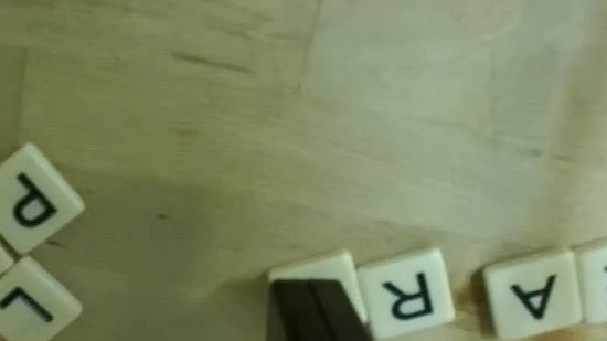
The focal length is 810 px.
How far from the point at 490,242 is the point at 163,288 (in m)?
0.073

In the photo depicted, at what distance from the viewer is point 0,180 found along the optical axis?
6.50 inches

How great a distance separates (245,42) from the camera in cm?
16.6

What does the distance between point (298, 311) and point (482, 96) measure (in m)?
0.061

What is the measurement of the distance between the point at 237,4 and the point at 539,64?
0.202 feet

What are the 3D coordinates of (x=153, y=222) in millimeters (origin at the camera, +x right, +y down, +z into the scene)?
(-33, 11, 177)

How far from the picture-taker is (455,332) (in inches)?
7.73

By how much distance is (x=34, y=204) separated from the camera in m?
0.167

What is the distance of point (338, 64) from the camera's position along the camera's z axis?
0.170 metres

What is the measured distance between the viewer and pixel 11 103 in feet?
0.535

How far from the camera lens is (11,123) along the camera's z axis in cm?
16.5

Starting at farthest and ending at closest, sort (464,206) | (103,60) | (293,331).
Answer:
(464,206) → (103,60) → (293,331)

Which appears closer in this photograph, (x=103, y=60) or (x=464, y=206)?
(x=103, y=60)

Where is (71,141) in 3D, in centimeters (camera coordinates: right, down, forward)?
(-4.9, -0.6, 16.8)

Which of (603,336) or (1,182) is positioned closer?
(1,182)

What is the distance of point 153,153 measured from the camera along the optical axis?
17.1 cm

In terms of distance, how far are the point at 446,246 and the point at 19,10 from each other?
0.343 feet

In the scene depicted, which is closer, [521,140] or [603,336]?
[521,140]

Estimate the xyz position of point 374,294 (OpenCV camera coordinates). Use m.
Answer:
(0.016, 0.028, 0.186)

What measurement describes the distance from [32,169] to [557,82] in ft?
0.356

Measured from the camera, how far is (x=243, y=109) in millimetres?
171

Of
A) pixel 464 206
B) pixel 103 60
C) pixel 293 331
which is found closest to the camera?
pixel 293 331
